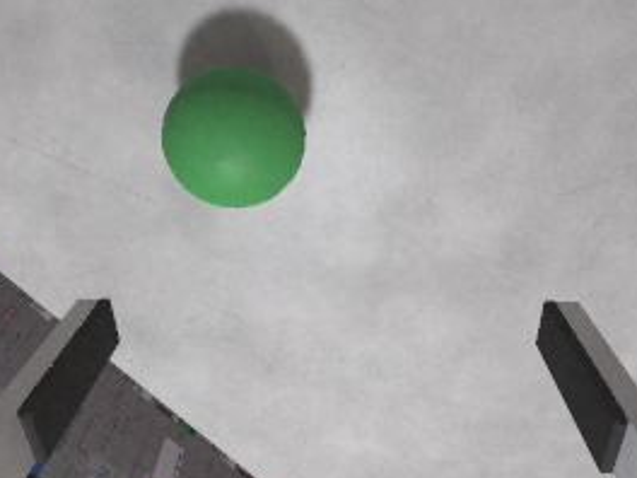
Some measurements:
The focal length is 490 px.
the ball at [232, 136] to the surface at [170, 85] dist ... 7.8 centimetres
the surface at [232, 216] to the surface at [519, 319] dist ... 19.5 centimetres
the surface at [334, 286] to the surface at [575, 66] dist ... 18.3 centimetres
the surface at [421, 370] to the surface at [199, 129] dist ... 23.5 centimetres
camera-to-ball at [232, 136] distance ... 19.8 centimetres
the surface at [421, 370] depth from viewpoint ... 35.0 centimetres
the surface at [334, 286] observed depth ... 31.5 centimetres
